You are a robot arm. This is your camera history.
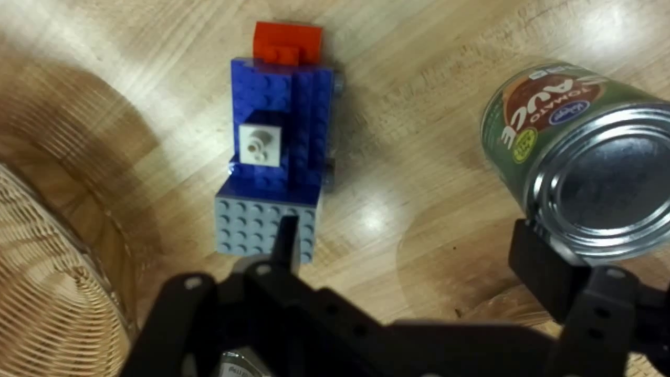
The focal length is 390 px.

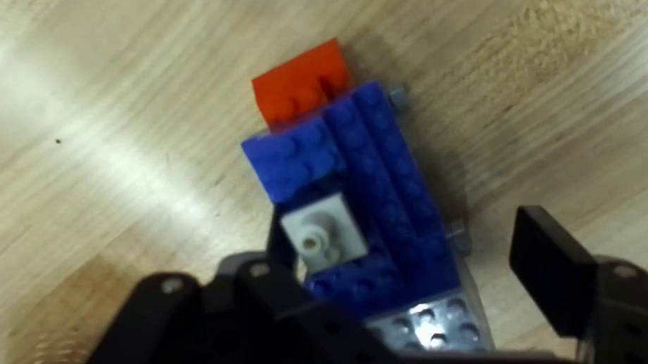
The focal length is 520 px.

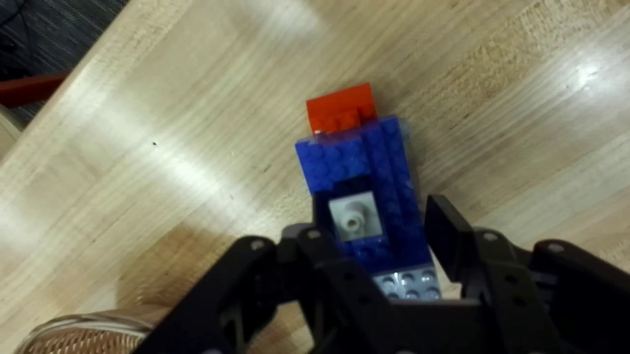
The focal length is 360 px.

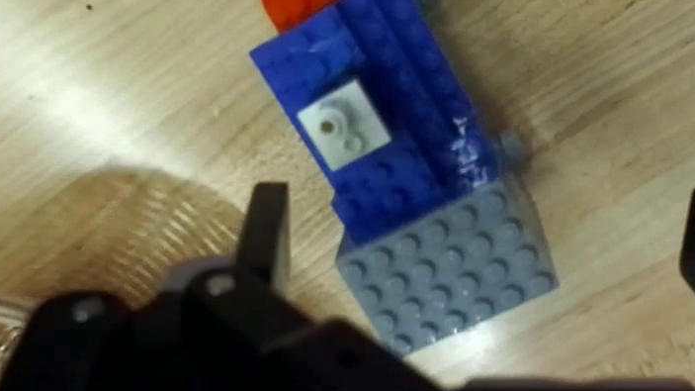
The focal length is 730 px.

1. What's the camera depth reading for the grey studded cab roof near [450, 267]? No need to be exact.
roughly 7 inches
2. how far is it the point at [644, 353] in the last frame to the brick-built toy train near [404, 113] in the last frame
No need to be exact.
roughly 5 inches
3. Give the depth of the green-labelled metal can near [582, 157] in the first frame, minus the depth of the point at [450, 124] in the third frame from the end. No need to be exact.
-2 inches
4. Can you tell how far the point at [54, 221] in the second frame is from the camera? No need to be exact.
roughly 9 inches
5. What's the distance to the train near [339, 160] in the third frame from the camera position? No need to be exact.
roughly 6 inches
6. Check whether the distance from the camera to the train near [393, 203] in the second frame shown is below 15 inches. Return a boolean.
true
